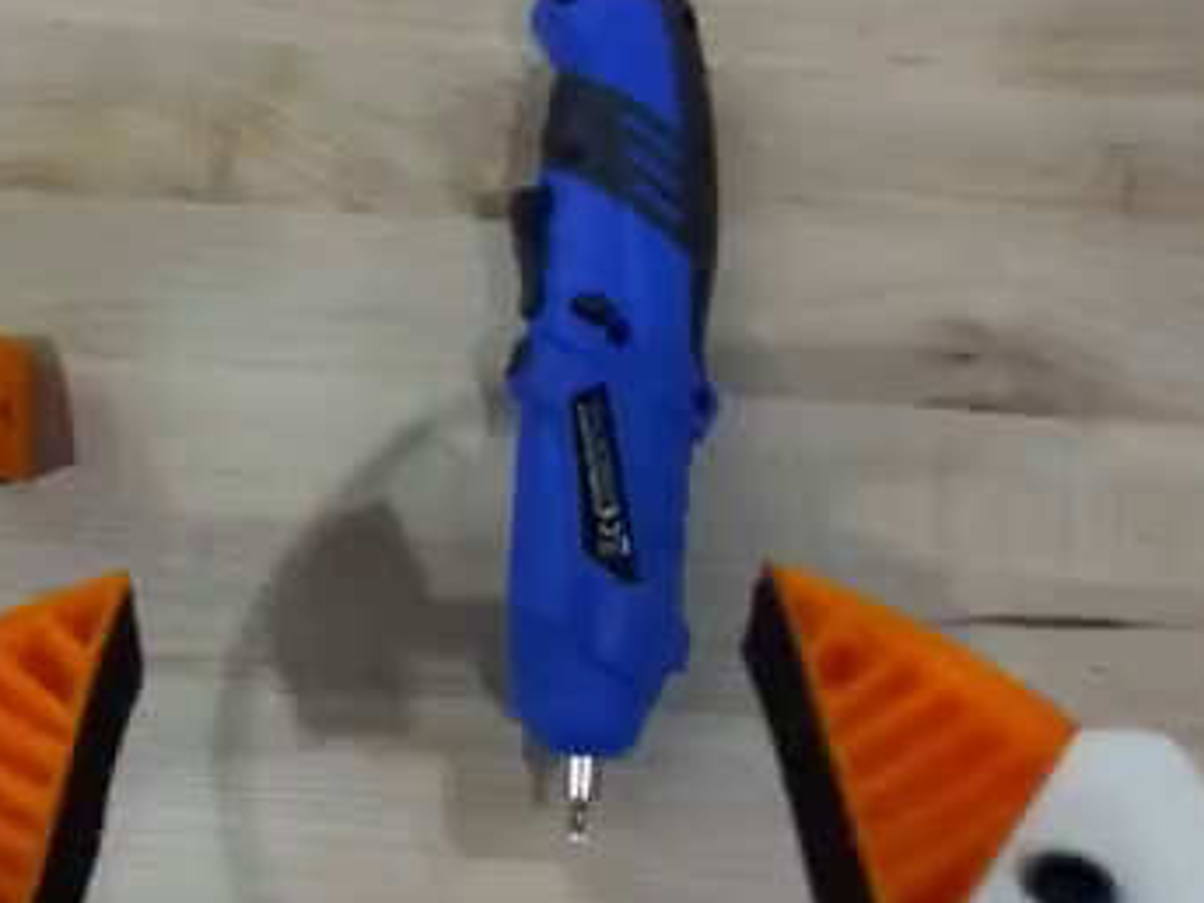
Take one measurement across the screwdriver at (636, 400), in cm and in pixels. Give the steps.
Physical span ≈ 5.4 cm
Edges: (512, 400), (715, 400)
Span in the image = 715 − 512 = 203 px
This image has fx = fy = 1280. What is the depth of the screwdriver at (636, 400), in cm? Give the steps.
Depth = focal length × physical span ÷ span in the image = 1280 × 5.4 ÷ 203 = 34.0 cm
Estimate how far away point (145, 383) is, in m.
0.369
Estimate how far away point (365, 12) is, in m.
0.363
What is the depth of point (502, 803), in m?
0.371
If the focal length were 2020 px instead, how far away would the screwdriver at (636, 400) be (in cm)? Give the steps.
Depth = focal length × physical span ÷ span in the image = 2020 × 5.4 ÷ 203 = 53.7 cm
